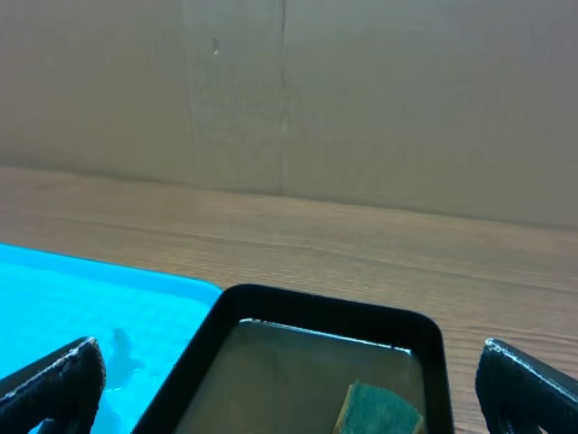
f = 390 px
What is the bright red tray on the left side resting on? The tray on the left is blue, not red.
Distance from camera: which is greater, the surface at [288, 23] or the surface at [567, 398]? the surface at [288, 23]
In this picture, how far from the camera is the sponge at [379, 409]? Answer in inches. 10.1in
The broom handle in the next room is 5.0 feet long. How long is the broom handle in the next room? 5.0 feet
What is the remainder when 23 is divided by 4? The remainder is 3, because 4 times 5 is 20.
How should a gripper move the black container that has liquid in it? Keep it level and move it slowly so the liquid doesn't spill.
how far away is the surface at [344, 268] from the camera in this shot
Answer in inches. 18.4in
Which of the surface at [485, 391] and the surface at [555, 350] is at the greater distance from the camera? the surface at [555, 350]
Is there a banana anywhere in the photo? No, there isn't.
